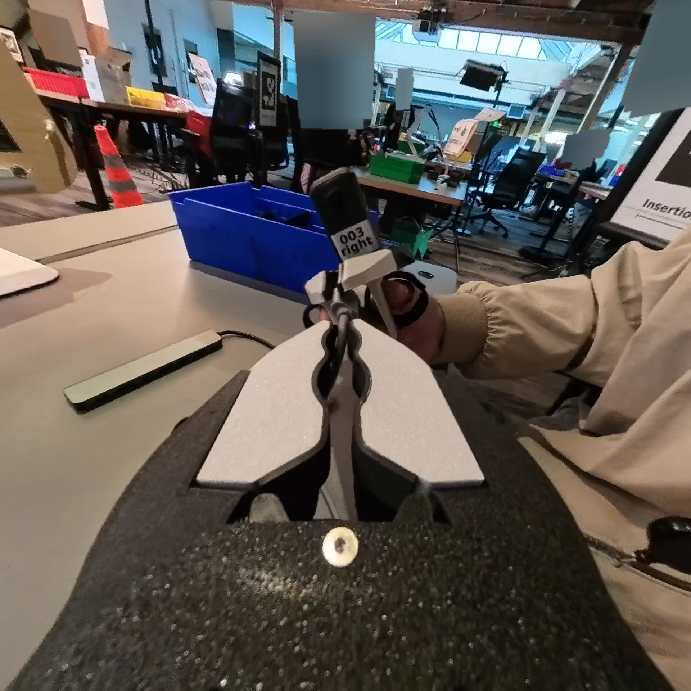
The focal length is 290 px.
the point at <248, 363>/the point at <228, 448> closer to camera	The point at <228, 448>
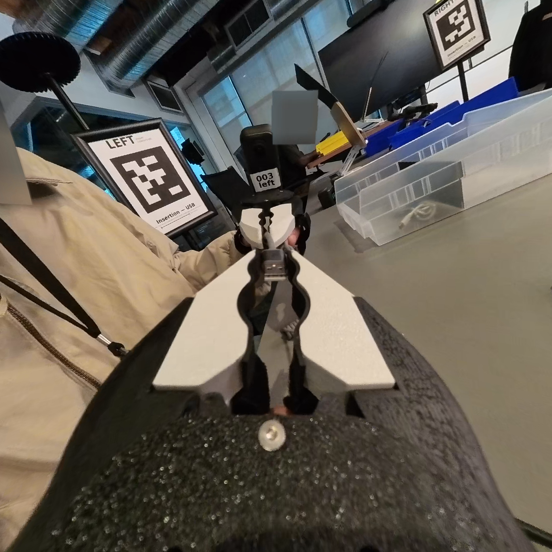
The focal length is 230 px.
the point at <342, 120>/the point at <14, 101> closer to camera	The point at <342, 120>
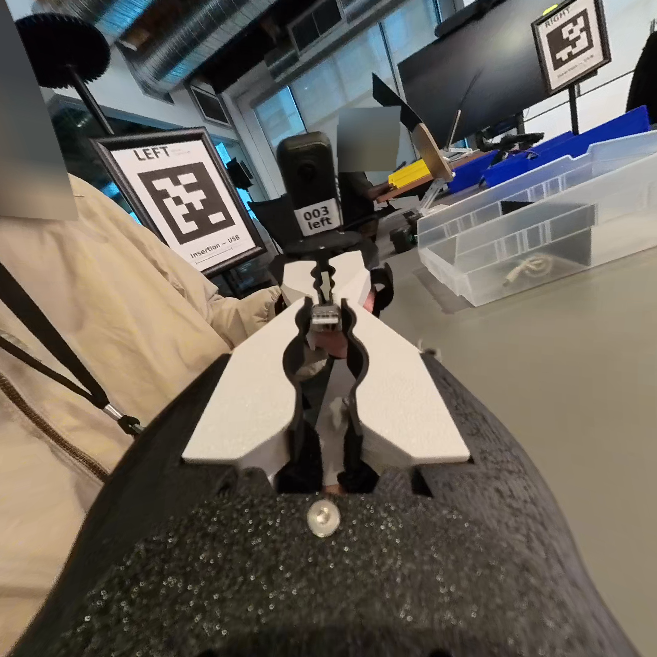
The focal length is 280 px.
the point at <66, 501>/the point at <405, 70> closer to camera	The point at <66, 501>
